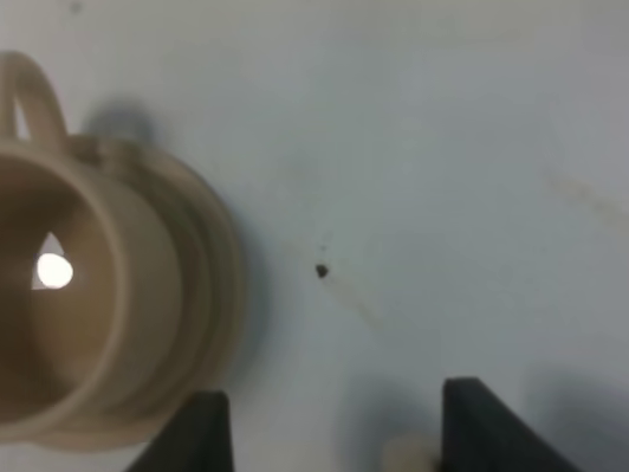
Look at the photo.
What's the distance to the spot at pixel <18, 284> from the camera position? Use a full sentence.
Answer: The spot at pixel <18, 284> appears at a camera distance of 6.5 inches.
Give me the range from the camera to the spot at pixel <279, 110>. Use a full sentence.
Answer: In this image, the depth of the spot at pixel <279, 110> is roughly 7.1 inches.
What depth would a depth sensor at the camera report for the spot at pixel <335, 427>? Use a full sentence.
Answer: The spot at pixel <335, 427> appears at a camera distance of 6.7 inches.
Not the pixel distance, the real one: how far is the spot at pixel <182, 212> from the spot at pixel <613, 23>? Use a full sentence.
Answer: The actual distance between the spot at pixel <182, 212> and the spot at pixel <613, 23> is close to 4.5 inches.
Estimate the camera's range to the spot at pixel <611, 336>. Use a full sentence.
Answer: The range from the camera to the spot at pixel <611, 336> is 6.6 inches.
how far away is the spot at pixel <613, 23> from the camera in this shot
Use a full sentence.
Answer: The spot at pixel <613, 23> is at a depth of 7.0 inches.
How far back from the lens is the spot at pixel <183, 24>? Use a full sentence.
Answer: The range from the camera to the spot at pixel <183, 24> is 7.2 inches.
